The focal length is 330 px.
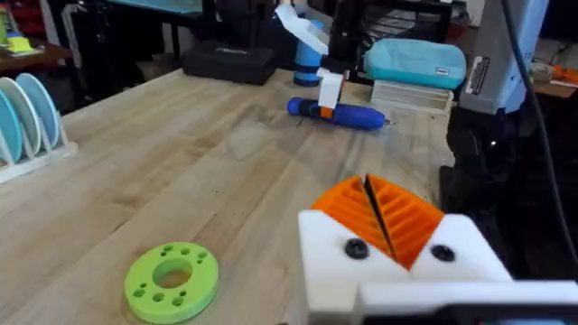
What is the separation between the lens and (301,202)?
0.471 m

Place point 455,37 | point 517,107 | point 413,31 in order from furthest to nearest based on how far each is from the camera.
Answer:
1. point 455,37
2. point 413,31
3. point 517,107

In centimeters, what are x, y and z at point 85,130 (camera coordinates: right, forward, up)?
(-36.6, 59.8, 6.4)

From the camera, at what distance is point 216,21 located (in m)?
1.698

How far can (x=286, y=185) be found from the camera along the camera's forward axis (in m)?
0.503

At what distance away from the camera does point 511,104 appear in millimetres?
383

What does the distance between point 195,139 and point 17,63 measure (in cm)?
110.6

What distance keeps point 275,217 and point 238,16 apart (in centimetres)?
146.1

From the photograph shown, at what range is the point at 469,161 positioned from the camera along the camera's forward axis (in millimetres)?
418

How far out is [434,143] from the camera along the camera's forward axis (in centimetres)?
66.5

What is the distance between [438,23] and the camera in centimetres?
154.0

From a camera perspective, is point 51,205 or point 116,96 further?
point 116,96

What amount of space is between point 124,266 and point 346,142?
1.429ft

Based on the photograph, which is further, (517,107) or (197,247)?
(517,107)

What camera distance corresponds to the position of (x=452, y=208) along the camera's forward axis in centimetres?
45.9

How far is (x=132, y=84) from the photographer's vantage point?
2.372m

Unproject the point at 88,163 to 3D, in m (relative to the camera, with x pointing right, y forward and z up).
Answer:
(-0.307, 0.511, 0.003)

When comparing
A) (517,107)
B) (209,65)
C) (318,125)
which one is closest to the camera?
(517,107)

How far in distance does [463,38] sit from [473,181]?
68.10 inches

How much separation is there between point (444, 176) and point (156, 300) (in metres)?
0.459

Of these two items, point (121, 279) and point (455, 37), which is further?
point (455, 37)

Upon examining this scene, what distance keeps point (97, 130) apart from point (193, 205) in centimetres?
29.3

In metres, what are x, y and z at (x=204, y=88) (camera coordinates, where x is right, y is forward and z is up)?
(-0.204, 0.820, 0.192)
